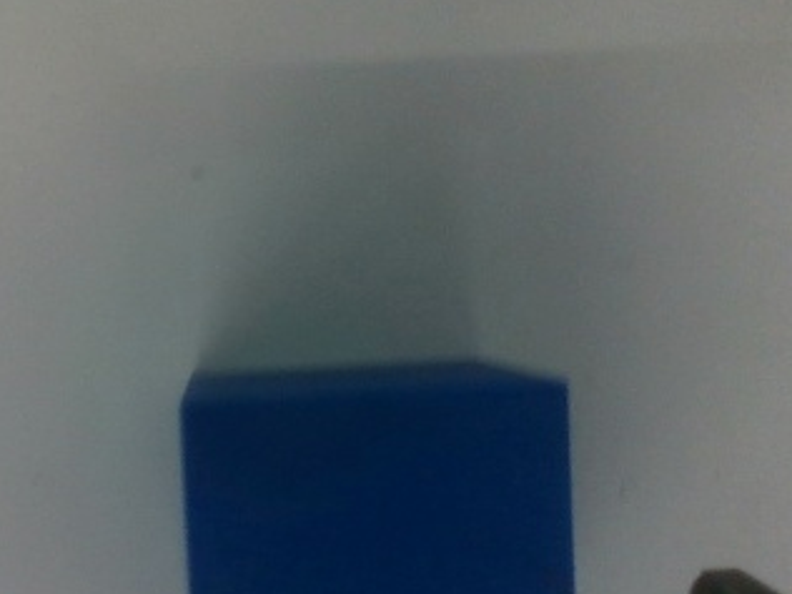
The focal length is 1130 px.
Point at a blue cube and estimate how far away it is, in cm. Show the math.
Position in the image: (382, 547)
Opposite edges: (191, 583), (569, 566)
Apparent span = √((569 - 191)² + (583 - 566)²) = 378 px
Real span ≈ 5.0 cm
Depth = focal length · real span / apparent span = 1130 · 5.0 / 378 = 14.9 cm
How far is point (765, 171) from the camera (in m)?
0.199
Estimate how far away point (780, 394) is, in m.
0.203
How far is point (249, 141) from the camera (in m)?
0.192
